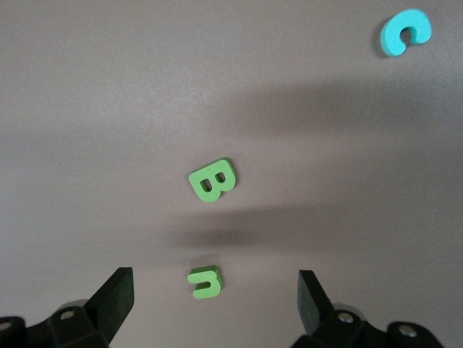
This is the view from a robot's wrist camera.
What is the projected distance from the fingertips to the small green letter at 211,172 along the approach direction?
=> 3.8 cm
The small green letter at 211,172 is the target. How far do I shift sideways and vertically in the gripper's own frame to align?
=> 0.5 cm left and 6.3 cm up
